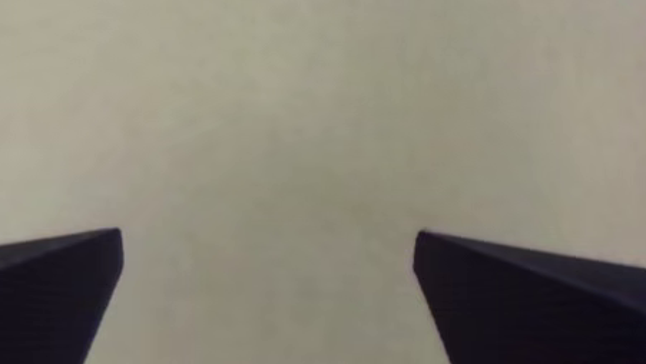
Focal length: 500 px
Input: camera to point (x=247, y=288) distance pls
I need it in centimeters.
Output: Approximately 25.2 cm.
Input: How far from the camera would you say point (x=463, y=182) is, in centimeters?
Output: Approximately 31.4 cm.
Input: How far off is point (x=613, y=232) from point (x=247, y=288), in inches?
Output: Approximately 11.9 in.
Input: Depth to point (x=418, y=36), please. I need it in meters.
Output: Approximately 0.327 m.
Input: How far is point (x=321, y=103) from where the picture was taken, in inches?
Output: Approximately 11.4 in.
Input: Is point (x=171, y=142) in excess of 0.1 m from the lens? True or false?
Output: True.
